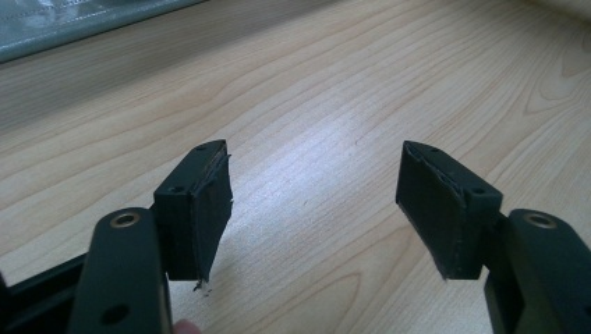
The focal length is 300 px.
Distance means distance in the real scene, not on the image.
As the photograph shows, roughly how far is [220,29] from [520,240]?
199 millimetres

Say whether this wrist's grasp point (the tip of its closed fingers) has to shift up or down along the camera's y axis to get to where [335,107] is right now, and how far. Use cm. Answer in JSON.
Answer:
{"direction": "up", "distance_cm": 3.2}

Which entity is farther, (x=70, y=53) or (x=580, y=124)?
(x=580, y=124)

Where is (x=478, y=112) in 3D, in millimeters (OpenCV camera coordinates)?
(127, -38, 208)

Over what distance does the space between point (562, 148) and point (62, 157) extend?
0.985 ft

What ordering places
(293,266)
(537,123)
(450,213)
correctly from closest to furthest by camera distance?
(450,213) < (293,266) < (537,123)

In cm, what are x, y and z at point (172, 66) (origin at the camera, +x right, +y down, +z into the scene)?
(-7.3, -6.0, 17.9)

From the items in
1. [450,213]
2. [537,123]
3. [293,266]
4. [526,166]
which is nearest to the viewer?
[450,213]

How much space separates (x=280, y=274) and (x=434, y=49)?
20.6 centimetres

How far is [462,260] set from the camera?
0.261 feet

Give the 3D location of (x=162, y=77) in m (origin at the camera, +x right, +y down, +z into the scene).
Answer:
(-0.077, -0.052, 0.174)

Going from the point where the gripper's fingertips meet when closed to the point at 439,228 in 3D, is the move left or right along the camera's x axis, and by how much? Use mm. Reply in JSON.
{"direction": "right", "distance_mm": 36}

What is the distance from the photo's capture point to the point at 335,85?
19.6 cm

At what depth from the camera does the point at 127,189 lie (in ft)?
0.46

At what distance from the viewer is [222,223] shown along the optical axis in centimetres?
9.7

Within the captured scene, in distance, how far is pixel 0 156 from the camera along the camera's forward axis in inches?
5.39

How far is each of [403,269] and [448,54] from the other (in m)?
0.17

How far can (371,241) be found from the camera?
149 millimetres

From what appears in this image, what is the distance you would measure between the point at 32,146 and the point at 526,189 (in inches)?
10.56

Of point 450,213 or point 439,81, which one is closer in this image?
point 450,213

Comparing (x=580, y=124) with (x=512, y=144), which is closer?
(x=512, y=144)

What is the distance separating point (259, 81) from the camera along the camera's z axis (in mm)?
186

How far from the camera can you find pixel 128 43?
0.18 meters

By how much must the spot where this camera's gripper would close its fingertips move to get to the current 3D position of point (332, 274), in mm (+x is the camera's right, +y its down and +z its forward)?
(12, 54, 31)

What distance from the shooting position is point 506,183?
18.3 cm

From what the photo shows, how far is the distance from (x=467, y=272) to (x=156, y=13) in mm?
219

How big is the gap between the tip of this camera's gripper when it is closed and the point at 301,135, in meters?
0.07
